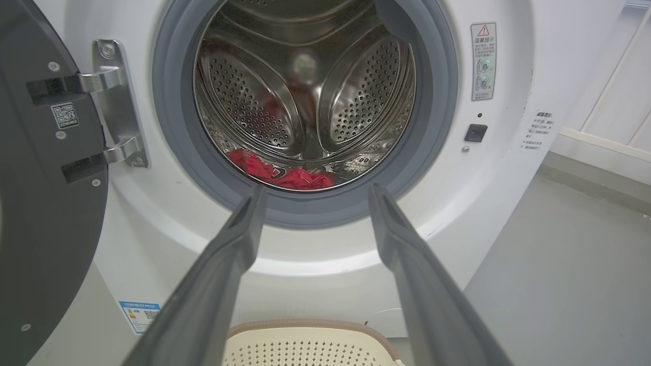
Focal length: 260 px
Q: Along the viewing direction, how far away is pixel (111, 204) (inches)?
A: Its depth is about 12.8 in.
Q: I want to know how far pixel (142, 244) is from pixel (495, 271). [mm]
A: 892 mm or so.
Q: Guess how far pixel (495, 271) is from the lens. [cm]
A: It's 77.7 cm away.
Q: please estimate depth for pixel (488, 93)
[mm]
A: Somewhere near 297 mm.
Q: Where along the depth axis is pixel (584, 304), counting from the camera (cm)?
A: Approximately 69.7 cm.
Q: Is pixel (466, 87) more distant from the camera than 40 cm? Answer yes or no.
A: No.
